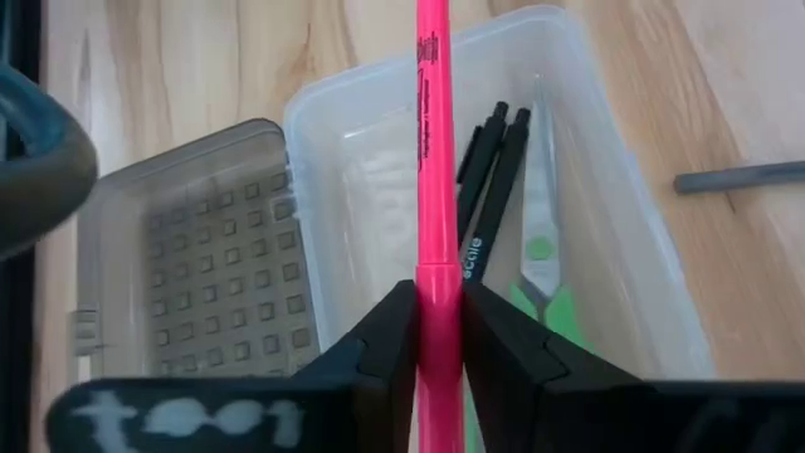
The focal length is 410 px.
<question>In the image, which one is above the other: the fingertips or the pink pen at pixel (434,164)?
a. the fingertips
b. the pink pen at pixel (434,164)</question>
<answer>b. the pink pen at pixel (434,164)</answer>
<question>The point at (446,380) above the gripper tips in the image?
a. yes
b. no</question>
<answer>b. no</answer>
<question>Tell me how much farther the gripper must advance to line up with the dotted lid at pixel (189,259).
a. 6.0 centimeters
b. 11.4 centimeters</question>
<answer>b. 11.4 centimeters</answer>
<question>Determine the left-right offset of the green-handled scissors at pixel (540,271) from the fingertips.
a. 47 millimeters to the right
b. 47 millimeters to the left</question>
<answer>a. 47 millimeters to the right</answer>
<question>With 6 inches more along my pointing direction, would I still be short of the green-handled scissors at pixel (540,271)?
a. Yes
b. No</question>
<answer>b. No</answer>
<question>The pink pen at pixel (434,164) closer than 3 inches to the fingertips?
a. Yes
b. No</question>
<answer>a. Yes</answer>
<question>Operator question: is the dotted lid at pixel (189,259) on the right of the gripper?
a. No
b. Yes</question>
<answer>a. No</answer>
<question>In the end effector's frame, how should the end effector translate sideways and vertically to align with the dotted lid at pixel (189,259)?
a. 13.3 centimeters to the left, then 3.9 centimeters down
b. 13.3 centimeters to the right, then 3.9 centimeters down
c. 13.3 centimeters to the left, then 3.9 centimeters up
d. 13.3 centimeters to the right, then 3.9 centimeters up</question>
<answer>a. 13.3 centimeters to the left, then 3.9 centimeters down</answer>
